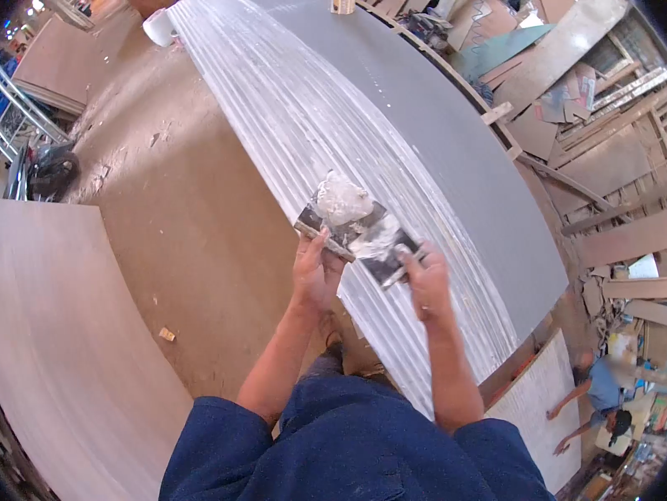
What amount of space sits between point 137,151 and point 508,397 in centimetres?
296.0

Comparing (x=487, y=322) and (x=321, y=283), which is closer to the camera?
(x=321, y=283)

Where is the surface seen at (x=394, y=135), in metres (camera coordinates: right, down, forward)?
(0.175, -0.333, 0.675)

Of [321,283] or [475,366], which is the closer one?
[321,283]

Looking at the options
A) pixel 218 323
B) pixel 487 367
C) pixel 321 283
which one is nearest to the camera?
pixel 321 283

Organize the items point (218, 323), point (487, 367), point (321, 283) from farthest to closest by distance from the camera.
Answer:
point (218, 323) → point (487, 367) → point (321, 283)

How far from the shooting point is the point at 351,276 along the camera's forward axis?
62.5 centimetres

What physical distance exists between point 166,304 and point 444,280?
5.021 feet

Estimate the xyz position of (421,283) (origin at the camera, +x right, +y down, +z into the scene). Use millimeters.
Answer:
(121, 45, 340)

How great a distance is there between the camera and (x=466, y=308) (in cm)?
62.8

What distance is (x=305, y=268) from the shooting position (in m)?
0.358

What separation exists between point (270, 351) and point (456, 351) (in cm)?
28.2

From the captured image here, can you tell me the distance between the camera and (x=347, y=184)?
366mm

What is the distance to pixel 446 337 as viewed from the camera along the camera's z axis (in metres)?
0.335

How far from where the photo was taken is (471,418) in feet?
1.035

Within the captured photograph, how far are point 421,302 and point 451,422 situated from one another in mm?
226

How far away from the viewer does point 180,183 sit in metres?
1.389

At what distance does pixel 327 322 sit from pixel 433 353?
1.003 m

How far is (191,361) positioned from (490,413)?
1762mm

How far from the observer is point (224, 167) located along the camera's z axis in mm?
1462

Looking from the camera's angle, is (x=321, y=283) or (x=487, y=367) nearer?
(x=321, y=283)

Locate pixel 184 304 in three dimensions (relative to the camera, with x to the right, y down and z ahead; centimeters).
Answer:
(-88.6, 32.0, 131.9)

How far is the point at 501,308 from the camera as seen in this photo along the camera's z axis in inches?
24.95
